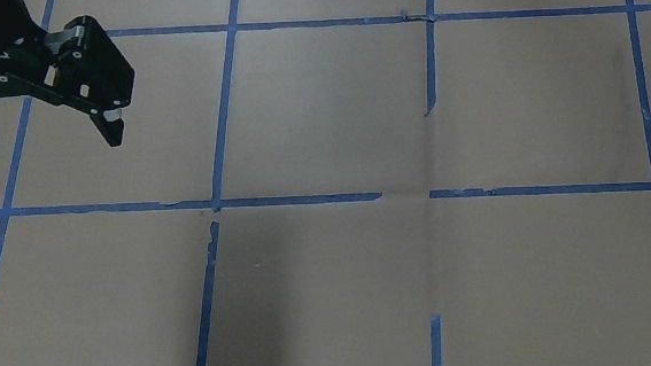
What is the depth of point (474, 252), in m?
0.85
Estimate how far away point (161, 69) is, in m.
0.98
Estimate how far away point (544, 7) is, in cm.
98.3
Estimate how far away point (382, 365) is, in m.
0.81
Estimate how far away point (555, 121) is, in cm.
91.4
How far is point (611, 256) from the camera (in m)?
0.84
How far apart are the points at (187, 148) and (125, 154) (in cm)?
7.5
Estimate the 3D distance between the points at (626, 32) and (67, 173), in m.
0.67
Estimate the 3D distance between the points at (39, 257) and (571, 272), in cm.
57.5
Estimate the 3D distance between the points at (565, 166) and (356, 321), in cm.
28.8
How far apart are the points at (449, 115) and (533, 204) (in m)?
0.15
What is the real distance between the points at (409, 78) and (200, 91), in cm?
24.9
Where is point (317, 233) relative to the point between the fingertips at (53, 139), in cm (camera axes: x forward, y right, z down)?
30.0, 15.1, 7.7
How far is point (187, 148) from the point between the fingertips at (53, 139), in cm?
35.4
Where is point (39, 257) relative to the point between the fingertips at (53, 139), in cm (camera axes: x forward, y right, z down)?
30.8, -15.4, 10.3
